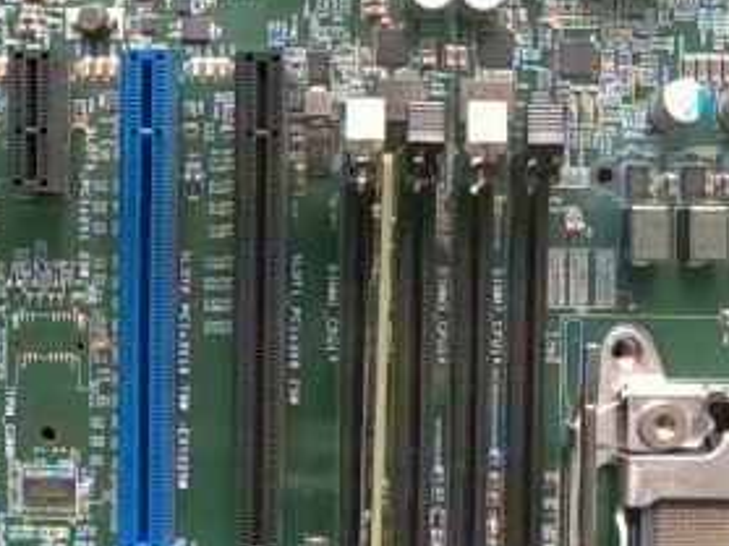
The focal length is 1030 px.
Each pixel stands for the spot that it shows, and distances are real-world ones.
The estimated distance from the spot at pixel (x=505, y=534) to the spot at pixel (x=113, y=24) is 11.9 centimetres.
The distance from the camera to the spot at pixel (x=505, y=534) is 19.1 centimetres.
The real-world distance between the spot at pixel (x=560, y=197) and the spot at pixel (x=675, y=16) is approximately 3.9 centimetres.
